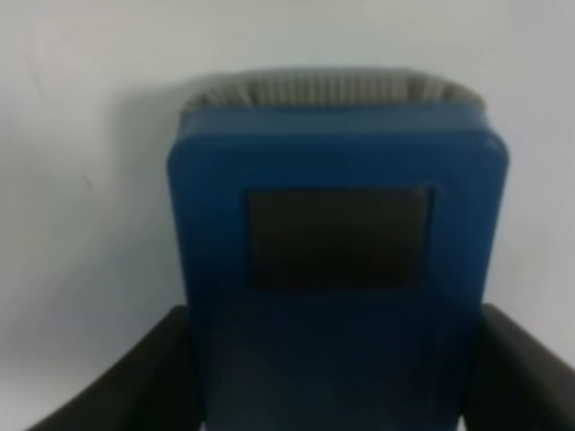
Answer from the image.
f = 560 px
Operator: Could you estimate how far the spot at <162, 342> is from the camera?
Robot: around 9.8 cm
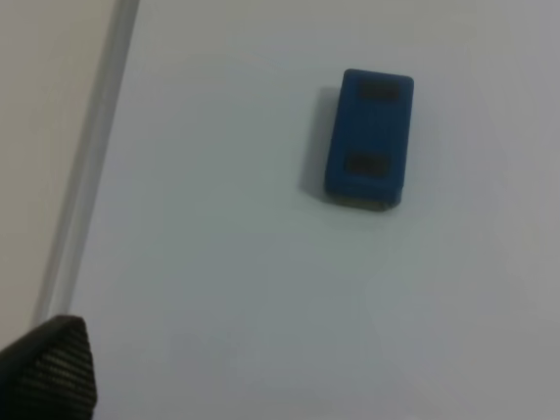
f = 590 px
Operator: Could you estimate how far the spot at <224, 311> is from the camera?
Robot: around 39.9 cm
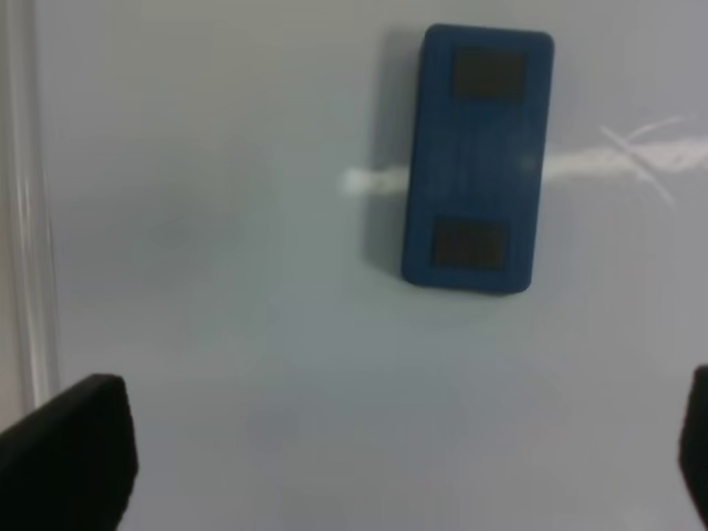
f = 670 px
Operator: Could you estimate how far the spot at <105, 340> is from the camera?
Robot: around 31.1 cm
